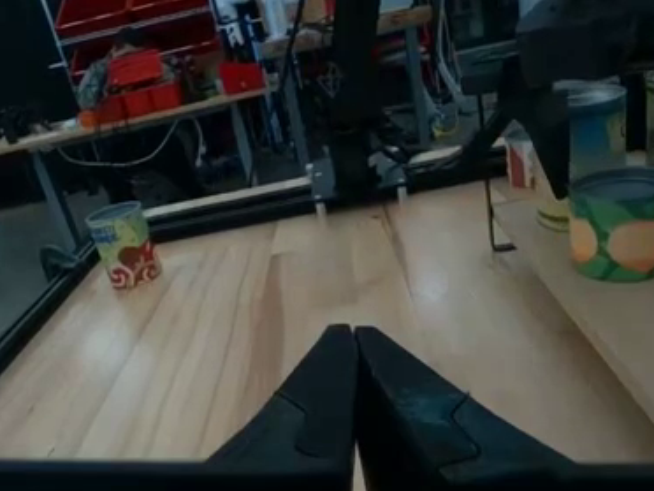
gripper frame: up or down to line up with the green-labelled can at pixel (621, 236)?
Down.
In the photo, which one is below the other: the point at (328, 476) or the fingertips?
The point at (328, 476).
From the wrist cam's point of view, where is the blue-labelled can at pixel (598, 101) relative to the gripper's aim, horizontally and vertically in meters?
0.198 m to the right, 0.023 m up.
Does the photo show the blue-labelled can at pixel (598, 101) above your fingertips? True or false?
True.
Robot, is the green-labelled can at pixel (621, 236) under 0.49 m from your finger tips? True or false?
True.
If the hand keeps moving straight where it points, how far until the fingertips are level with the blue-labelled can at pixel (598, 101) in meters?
Approximately 0.332 m.
